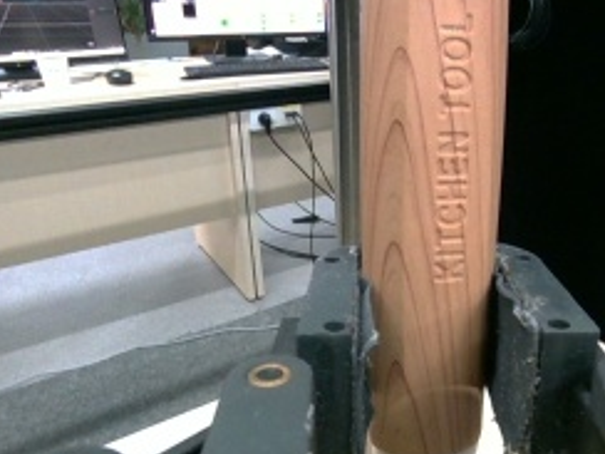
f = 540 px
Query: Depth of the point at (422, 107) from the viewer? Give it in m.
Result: Approx. 0.08 m.
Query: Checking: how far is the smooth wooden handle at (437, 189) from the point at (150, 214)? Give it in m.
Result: Approx. 1.60 m.
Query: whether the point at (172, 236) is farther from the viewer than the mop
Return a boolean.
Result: I don't see a mop.
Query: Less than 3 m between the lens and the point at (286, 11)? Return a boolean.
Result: True
